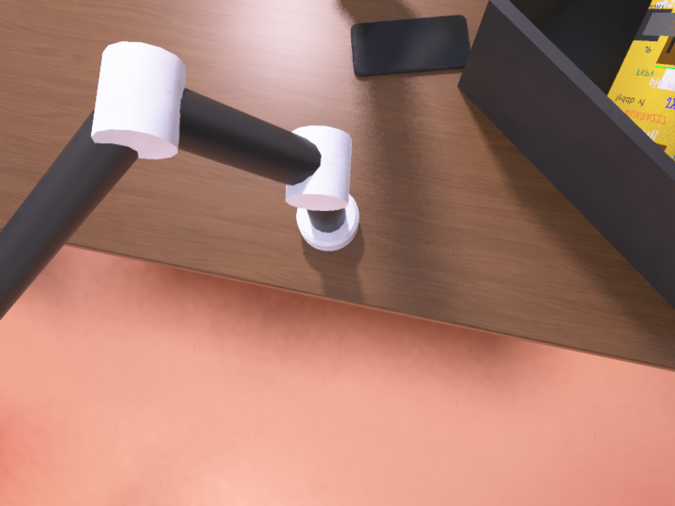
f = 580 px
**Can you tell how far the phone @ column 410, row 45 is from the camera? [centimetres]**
69.9 centimetres

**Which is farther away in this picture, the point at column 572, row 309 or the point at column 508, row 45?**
the point at column 572, row 309

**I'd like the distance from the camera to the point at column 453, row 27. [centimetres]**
70.2 centimetres

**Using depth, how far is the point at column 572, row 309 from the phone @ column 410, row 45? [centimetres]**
35.8 centimetres

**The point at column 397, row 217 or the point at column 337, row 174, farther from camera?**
the point at column 397, row 217

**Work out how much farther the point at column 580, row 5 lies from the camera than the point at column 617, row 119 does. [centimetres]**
20.3 centimetres

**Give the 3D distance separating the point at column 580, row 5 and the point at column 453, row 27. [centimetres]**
15.8 centimetres

